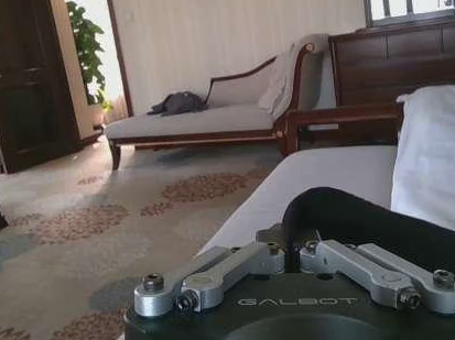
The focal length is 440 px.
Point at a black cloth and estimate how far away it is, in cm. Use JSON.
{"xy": [182, 102], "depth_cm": 373.7}
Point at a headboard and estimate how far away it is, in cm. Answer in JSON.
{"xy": [380, 64], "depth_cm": 303.0}
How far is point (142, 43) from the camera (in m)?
4.121
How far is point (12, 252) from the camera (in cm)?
221.1
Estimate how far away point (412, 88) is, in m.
3.000
